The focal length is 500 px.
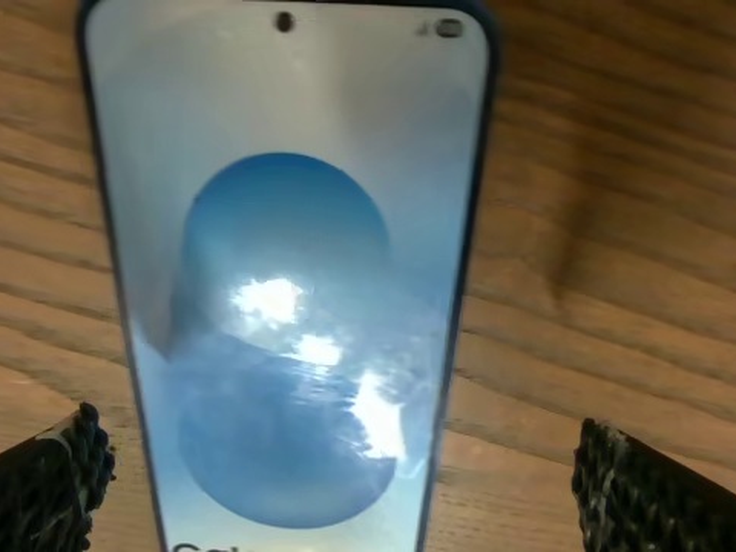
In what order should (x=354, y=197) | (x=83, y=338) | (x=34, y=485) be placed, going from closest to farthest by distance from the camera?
(x=34, y=485)
(x=354, y=197)
(x=83, y=338)

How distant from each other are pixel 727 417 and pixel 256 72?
0.469ft

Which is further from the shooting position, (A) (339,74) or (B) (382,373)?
(B) (382,373)

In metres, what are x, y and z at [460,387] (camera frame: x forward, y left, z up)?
(0.128, -0.023, -0.028)

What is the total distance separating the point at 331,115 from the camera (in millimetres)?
91

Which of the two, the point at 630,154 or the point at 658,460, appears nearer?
the point at 658,460

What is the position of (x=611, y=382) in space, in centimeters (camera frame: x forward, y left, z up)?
(12.8, -6.1, -2.7)

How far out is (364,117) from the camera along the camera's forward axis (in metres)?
0.092

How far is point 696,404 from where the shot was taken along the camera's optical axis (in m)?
0.132

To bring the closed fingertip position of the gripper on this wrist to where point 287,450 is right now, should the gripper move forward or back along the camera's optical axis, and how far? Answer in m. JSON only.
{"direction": "forward", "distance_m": 0.029}

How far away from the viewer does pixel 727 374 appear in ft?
0.420

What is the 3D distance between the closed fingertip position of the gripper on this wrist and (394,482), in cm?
4.1

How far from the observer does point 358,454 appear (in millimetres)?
125

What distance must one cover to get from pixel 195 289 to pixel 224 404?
31mm

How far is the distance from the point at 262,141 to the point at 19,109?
5.2 cm

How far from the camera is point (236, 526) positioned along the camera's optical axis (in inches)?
5.34

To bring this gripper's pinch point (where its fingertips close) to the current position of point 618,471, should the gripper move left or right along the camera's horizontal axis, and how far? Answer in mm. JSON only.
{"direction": "right", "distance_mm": 49}

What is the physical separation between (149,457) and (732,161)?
15.2cm

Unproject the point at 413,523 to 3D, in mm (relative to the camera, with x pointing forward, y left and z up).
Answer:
(135, -12, -67)

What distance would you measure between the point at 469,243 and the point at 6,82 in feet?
0.331

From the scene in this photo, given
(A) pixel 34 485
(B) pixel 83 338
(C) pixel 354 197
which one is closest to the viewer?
(A) pixel 34 485

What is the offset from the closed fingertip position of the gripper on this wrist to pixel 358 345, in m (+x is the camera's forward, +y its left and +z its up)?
(0.017, -0.003, 0.018)

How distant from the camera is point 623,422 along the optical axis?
0.438 ft

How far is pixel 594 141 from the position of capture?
10.3cm

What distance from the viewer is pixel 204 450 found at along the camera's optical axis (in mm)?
124

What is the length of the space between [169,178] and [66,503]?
6.2cm
